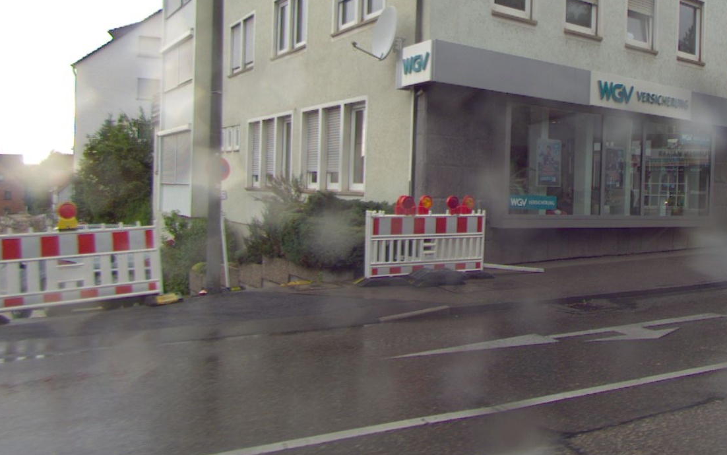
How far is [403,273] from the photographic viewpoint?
1042cm

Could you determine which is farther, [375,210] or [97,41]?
[97,41]

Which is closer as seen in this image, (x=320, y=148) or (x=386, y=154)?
(x=386, y=154)

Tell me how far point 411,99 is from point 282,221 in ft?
10.1

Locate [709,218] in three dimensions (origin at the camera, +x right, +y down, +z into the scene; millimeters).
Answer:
(8758, -173, 15383)

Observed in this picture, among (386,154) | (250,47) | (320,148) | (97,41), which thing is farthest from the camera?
(97,41)

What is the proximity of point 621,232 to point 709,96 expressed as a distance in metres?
4.05

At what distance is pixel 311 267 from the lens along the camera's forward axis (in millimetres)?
12121

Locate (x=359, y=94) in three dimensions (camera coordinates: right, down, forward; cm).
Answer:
(-6, -259, 1327)

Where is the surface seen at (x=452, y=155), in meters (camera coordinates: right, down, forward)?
(1.49, -1.15, 10.71)

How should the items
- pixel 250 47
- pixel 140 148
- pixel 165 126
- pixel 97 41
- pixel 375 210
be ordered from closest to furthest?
pixel 375 210
pixel 250 47
pixel 165 126
pixel 140 148
pixel 97 41

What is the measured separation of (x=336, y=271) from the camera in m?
10.9

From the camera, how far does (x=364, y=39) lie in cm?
1320

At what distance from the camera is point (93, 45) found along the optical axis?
44.9 metres

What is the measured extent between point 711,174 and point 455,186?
28.0 ft

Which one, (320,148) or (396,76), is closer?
(396,76)

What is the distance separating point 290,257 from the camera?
40.9 ft

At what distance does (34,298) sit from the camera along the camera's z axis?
29.2ft

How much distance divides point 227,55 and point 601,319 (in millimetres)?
14010

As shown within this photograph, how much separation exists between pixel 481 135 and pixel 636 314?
6.10 m

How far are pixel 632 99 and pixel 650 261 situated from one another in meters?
3.28

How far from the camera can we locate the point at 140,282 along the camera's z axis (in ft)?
31.0

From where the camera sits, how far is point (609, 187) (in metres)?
14.0
